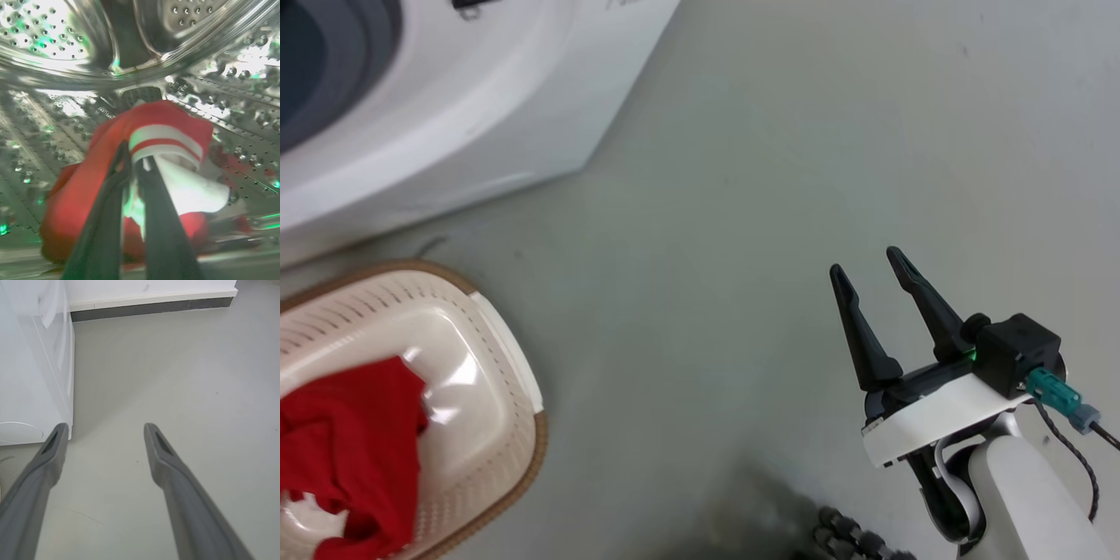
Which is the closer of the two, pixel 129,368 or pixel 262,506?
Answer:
pixel 262,506
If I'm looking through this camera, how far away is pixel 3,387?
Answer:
27.3 centimetres
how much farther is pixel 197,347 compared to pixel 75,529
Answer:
34.8 centimetres
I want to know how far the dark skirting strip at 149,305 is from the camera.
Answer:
81.3 centimetres
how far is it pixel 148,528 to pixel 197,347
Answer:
61.8 centimetres
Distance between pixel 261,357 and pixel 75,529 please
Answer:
78.3 centimetres
